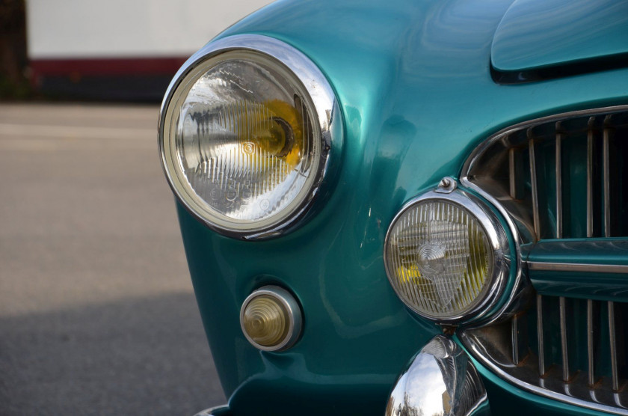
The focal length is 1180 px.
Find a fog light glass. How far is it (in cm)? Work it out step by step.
Location: (439, 259)
Edges: (421, 200), (458, 317)
Size in pixels = sqrt((458 - 421)^2 + (317 - 200)^2) = 123 px
Actual size: about 12.0 cm
Depth = focal length * actual size / size in pixels = 1180 * 12.0 / 123 = 115.1 cm
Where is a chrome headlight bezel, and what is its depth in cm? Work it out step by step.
Location: (321, 135)
Edges: (250, 238), (262, 36)
Size in pixels = sqrt((262 - 250)^2 + (238 - 36)^2) = 202 px
Actual size: about 20.8 cm
Depth = focal length * actual size / size in pixels = 1180 * 20.8 / 202 = 121.5 cm
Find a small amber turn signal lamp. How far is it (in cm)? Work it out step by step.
Location: (271, 319)
Edges: (262, 287), (281, 349)
Size in pixels = sqrt((281 - 262)^2 + (349 - 287)^2) = 65 px
Actual size: about 6.8 cm
Depth = focal length * actual size / size in pixels = 1180 * 6.8 / 65 = 123.4 cm
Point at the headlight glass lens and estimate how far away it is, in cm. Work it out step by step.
Location: (243, 141)
Edges: (234, 52), (250, 230)
Size in pixels = sqrt((250 - 234)^2 + (230 - 52)^2) = 179 px
Actual size: about 18.7 cm
Depth = focal length * actual size / size in pixels = 1180 * 18.7 / 179 = 123.3 cm
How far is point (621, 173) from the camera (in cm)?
115.4
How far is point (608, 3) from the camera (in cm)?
113.7
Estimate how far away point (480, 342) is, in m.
1.179
